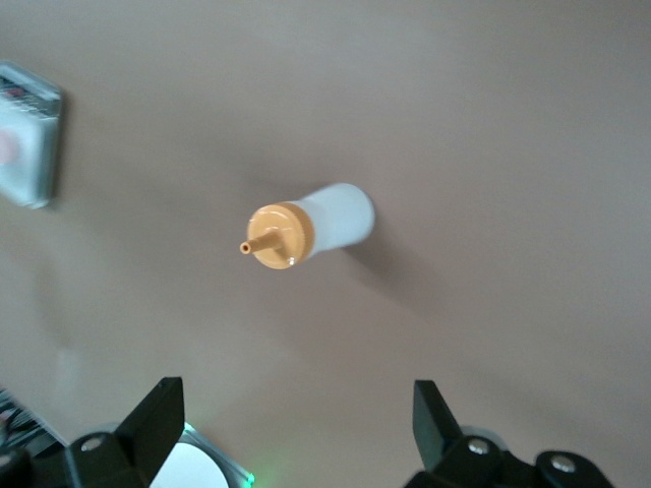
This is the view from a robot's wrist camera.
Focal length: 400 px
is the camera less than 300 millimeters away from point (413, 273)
No
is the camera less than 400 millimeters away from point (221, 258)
No
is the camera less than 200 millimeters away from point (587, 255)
No
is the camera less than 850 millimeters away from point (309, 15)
Yes
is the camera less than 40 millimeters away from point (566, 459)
No
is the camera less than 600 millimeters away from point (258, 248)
Yes
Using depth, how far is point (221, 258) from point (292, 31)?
299 millimeters
